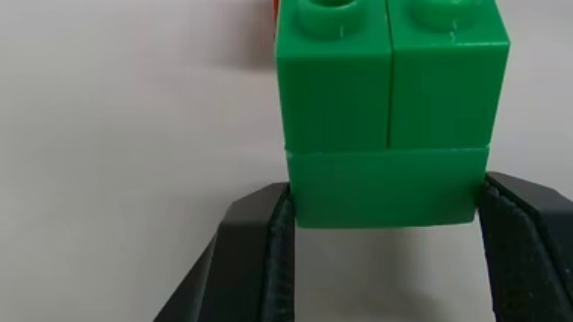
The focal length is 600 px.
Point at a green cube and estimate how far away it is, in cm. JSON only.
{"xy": [449, 37], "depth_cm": 8.6}
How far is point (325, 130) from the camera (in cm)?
9.6
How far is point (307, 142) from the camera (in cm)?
9.8
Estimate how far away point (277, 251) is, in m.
0.083
